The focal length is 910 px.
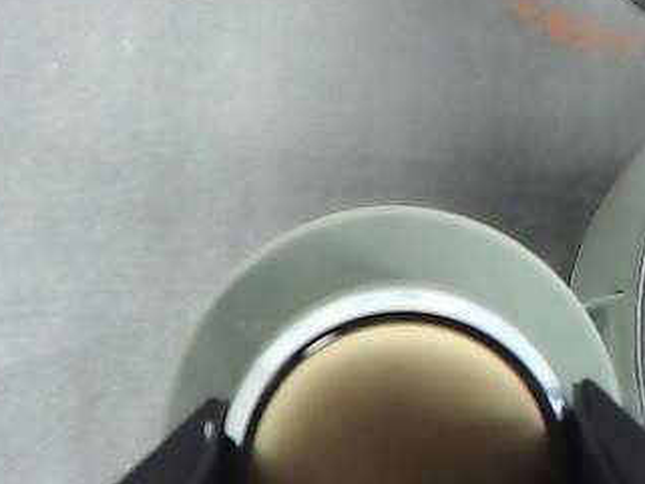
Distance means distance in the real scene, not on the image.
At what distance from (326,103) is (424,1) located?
0.069 metres

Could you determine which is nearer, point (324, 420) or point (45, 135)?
point (324, 420)

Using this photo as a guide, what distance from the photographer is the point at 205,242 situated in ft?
1.393

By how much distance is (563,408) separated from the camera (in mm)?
95

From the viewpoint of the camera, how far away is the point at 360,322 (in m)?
0.098

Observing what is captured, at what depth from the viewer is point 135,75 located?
443 millimetres

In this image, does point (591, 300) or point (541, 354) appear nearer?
point (541, 354)

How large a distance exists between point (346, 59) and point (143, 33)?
99 millimetres

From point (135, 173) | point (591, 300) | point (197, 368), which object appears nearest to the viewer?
point (197, 368)

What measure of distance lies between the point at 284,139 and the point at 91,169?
91 mm

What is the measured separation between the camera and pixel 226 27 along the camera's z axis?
441 millimetres

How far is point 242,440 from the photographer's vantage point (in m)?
0.096

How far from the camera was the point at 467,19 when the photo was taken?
0.426 metres

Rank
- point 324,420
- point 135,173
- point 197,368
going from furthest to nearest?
point 135,173
point 197,368
point 324,420

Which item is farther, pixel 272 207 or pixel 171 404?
pixel 272 207

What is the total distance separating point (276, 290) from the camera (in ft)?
0.371

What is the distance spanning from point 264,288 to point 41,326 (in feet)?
1.100

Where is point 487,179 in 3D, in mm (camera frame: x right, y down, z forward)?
(75, -28, 411)

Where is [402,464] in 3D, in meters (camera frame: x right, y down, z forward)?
(0.008, 0.022, 0.091)

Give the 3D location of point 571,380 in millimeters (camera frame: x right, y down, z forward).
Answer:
(30, 17, 108)

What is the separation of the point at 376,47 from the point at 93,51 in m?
0.136

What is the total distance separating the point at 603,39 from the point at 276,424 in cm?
36.6

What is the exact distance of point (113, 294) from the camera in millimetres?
425
